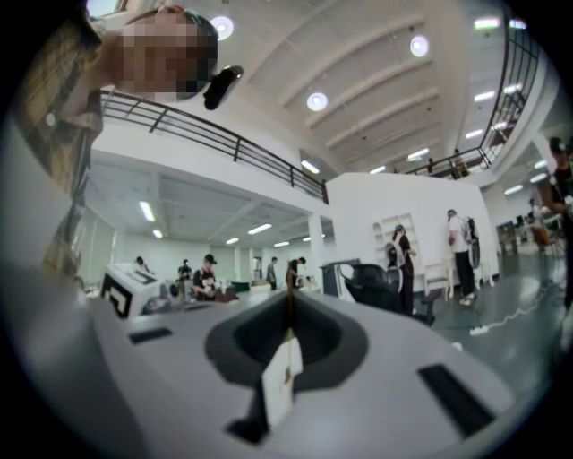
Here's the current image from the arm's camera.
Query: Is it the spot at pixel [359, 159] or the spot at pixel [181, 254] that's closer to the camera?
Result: spot at pixel [181, 254]
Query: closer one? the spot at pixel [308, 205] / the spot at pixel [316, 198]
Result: spot at pixel [308, 205]
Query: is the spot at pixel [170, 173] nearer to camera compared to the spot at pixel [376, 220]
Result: Yes
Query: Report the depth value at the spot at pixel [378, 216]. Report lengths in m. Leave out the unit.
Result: 2.92
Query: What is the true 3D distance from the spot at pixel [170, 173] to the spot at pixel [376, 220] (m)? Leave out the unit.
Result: 4.07
